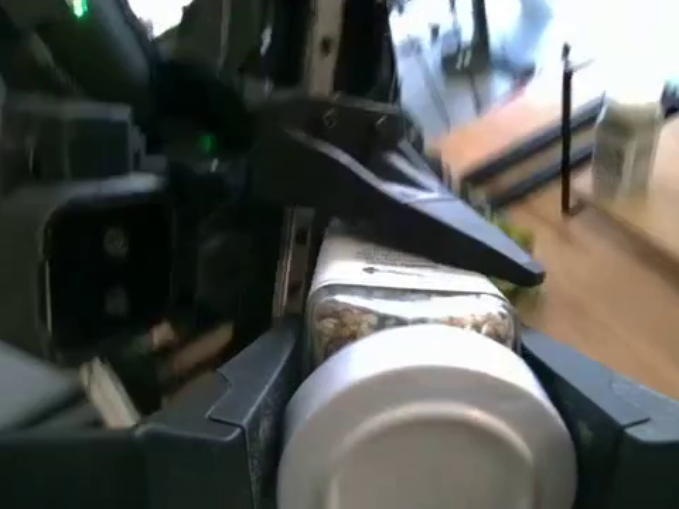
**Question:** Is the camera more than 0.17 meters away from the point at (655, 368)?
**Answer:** Yep

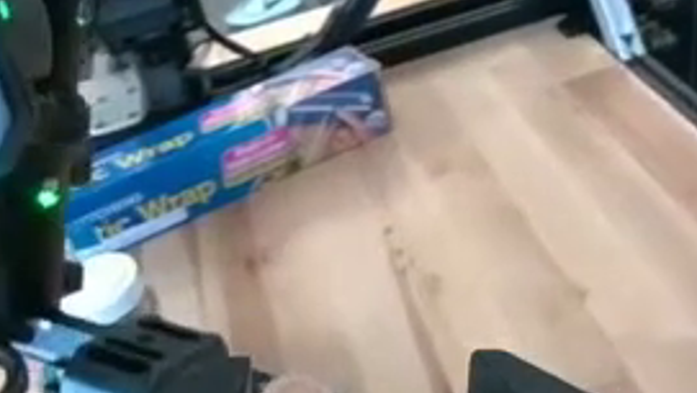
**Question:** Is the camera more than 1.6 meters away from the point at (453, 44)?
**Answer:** Nope

